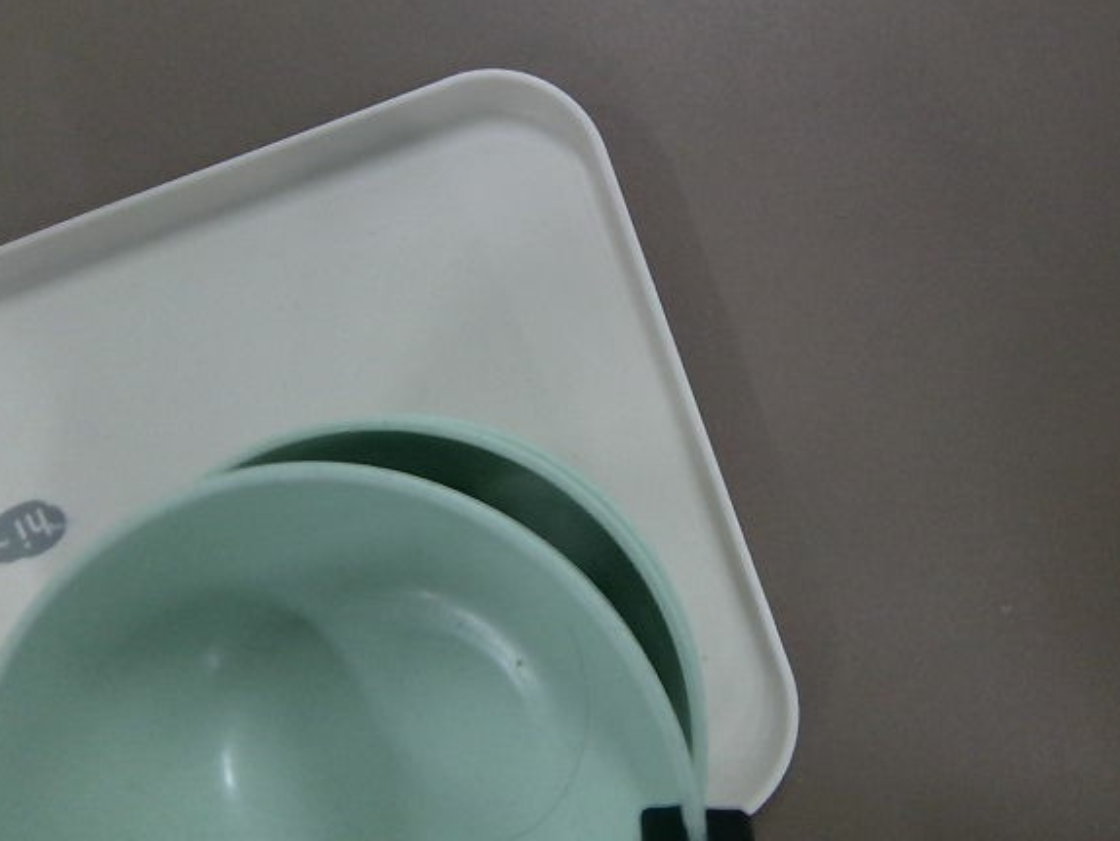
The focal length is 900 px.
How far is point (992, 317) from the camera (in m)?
0.256
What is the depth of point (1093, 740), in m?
0.248
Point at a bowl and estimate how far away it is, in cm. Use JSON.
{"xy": [317, 650], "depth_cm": 21.1}
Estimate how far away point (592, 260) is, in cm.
26.2
